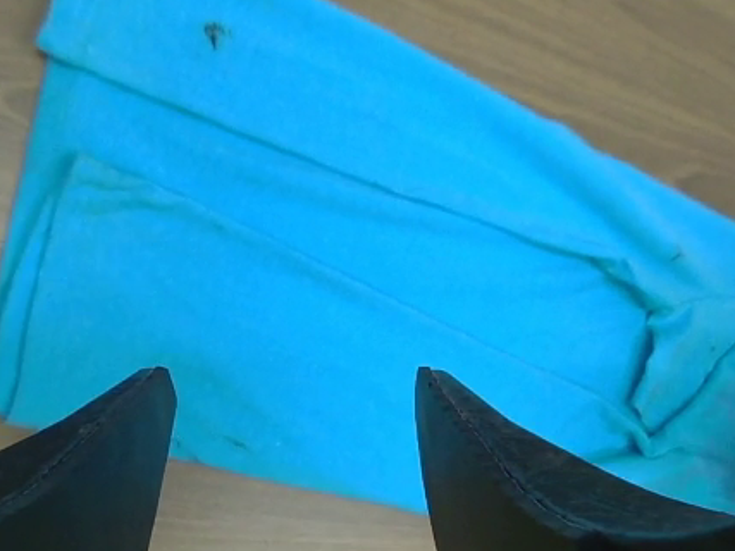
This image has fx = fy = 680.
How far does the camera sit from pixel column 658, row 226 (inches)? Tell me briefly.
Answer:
From where the picture was taken, pixel column 658, row 226 is about 17.3 inches away.
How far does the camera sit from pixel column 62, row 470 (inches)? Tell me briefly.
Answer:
From where the picture was taken, pixel column 62, row 470 is about 3.4 inches away.
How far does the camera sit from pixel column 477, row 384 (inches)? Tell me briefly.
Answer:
From where the picture was taken, pixel column 477, row 384 is about 15.1 inches away.
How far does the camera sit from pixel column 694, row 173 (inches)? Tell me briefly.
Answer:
From where the picture was taken, pixel column 694, row 173 is about 18.9 inches away.
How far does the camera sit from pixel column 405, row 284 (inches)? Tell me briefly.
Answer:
From where the picture was taken, pixel column 405, row 284 is about 14.3 inches away.
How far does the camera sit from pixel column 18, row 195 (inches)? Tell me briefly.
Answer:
From where the picture was taken, pixel column 18, row 195 is about 10.7 inches away.
